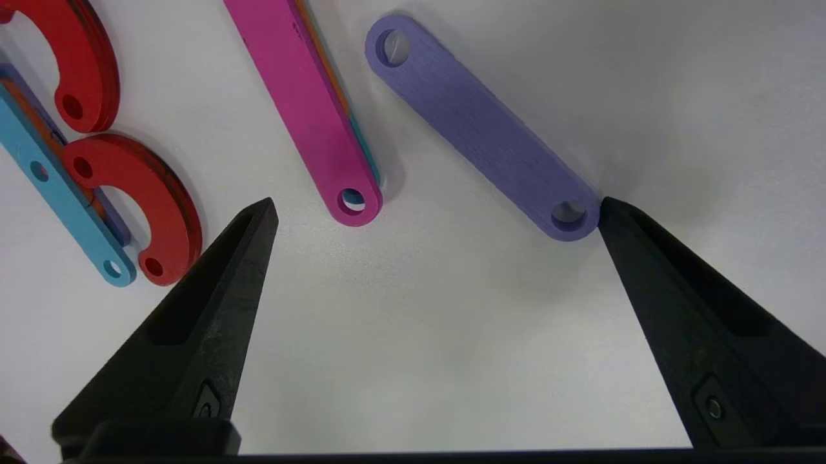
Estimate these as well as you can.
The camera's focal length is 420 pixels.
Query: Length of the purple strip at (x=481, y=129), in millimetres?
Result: around 89 mm
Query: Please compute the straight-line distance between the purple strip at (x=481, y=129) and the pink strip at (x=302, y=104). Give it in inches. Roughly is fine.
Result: around 2 in
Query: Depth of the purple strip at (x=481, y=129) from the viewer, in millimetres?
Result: around 123 mm
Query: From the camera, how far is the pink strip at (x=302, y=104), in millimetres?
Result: around 129 mm
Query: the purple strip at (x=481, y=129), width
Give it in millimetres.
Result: around 19 mm
